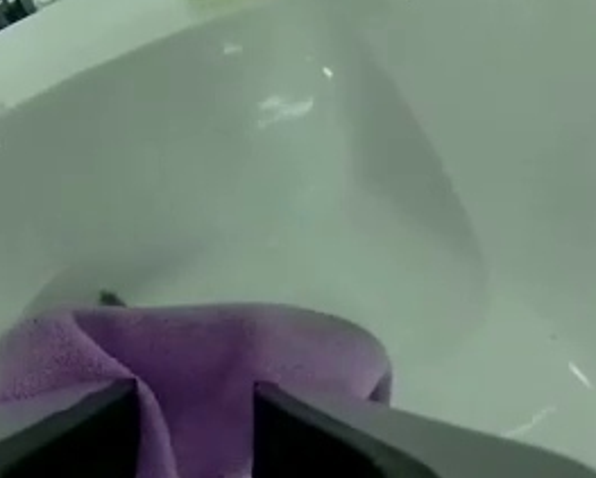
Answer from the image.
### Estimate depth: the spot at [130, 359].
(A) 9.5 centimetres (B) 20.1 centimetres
A

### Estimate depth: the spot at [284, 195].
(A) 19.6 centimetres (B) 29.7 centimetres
A

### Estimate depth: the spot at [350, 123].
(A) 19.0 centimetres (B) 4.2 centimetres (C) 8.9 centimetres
A

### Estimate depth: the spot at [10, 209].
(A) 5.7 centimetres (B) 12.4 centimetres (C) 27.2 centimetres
B

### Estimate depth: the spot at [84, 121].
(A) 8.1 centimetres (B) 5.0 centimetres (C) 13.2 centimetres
C

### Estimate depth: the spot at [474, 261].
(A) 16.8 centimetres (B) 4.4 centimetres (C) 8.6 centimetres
A

